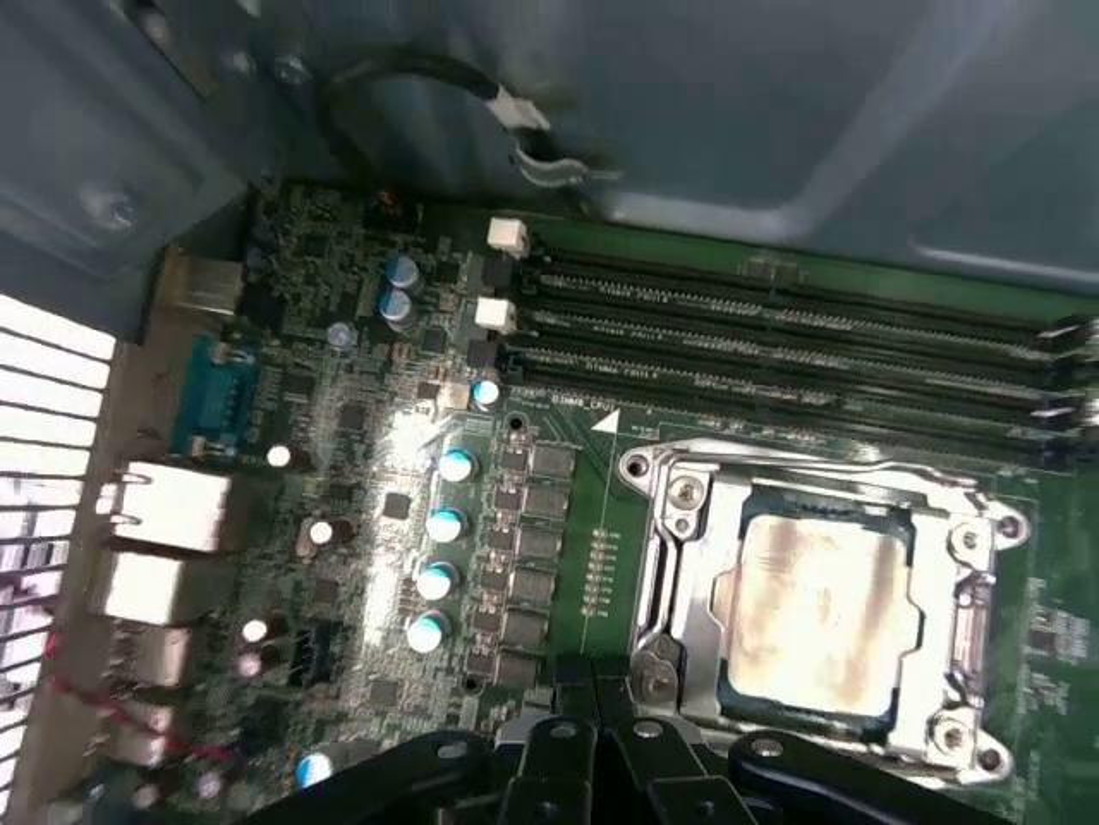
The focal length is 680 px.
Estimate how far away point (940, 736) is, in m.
0.158
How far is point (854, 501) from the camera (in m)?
0.167
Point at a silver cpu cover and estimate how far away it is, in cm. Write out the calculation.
Pixel: (826, 617)
Opposite edges: (641, 587), (986, 629)
Size in the image = sqrt((986 - 641)^2 + (629 - 587)^2) = 348 px
True size: about 8.3 cm
Depth = focal length * true size / size in the image = 680 * 8.3 / 348 = 16.2 cm
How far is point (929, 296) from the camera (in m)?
0.175
